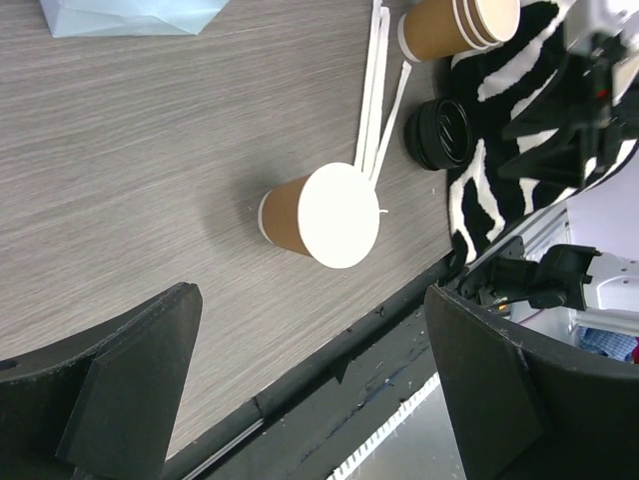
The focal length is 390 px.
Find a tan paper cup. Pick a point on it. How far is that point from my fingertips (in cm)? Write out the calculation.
Where the fingertips would meet: pixel (311, 290), depth ≈ 14.9 cm
Tan paper cup: pixel (320, 215), depth ≈ 31.6 cm
Ahead = object depth - fingertip depth = 31.6 - 14.9 = 16.7 cm
Right of the fingertips ≈ 0.4 cm
Down from the fingertips ≈ -4.0 cm
Total distance = sqrt(ahead^2 + right^2 + down^2) = sqrt(16.7^2 + 0.4^2 + (-4.0)^2) = 17.2 cm
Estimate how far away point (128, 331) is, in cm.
9.3
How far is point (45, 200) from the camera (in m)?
0.28
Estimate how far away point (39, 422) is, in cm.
6.3
